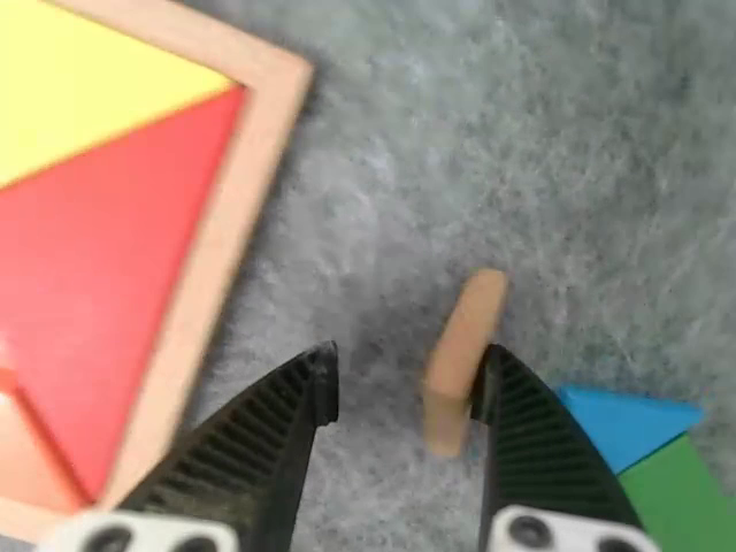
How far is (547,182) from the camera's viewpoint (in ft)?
0.407

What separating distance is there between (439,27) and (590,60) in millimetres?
36

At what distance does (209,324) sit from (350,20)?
0.074 meters

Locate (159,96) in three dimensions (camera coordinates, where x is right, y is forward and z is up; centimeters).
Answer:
(-4.1, 10.7, 3.6)

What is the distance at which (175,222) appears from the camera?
11.1 centimetres

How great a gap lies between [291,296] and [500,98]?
6.7cm

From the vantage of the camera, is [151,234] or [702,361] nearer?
[151,234]

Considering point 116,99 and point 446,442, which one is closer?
point 116,99

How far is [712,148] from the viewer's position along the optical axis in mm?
125

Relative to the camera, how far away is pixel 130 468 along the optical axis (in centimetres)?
11.8

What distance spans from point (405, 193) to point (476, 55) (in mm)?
35

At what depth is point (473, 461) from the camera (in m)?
0.133

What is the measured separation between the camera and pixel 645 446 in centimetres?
12.6

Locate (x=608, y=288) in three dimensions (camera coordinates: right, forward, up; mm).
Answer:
(60, 128, -4)

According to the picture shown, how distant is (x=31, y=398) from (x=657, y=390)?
0.148 meters

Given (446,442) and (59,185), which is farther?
(446,442)

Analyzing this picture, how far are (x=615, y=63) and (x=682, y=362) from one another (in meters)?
0.075

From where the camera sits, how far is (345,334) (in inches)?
4.98

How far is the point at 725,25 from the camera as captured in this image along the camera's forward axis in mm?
122

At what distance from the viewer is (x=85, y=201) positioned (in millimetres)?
109

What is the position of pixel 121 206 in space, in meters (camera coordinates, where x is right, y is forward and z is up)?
(-0.050, 0.109, 0.013)
